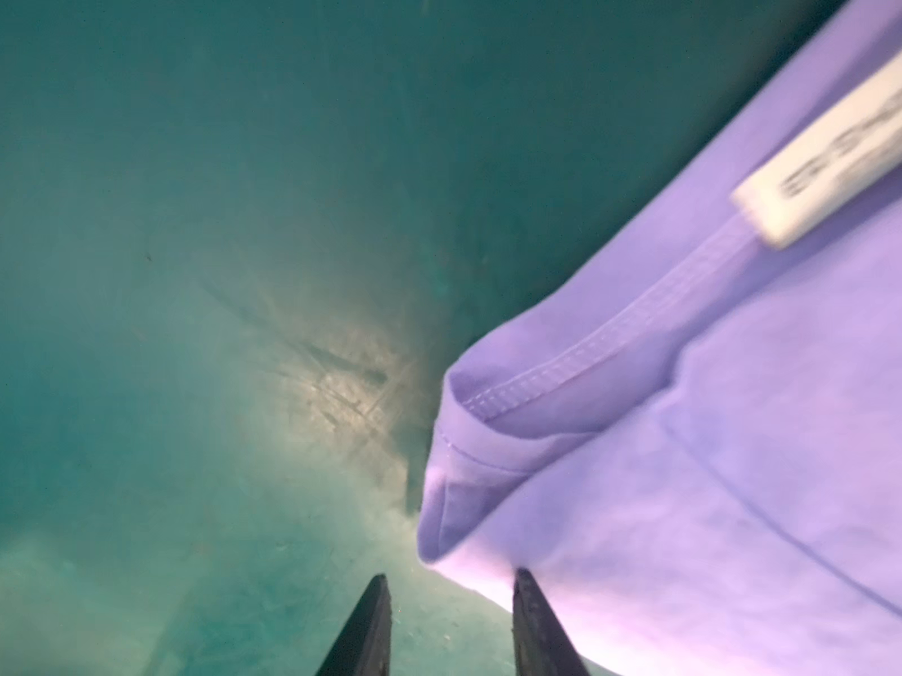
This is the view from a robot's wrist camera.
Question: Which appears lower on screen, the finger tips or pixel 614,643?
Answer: pixel 614,643

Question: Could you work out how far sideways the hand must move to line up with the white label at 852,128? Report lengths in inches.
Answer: 2.9 in to the right

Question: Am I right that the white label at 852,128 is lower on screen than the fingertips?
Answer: no

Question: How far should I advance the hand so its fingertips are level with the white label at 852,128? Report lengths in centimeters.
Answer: 1.6 cm

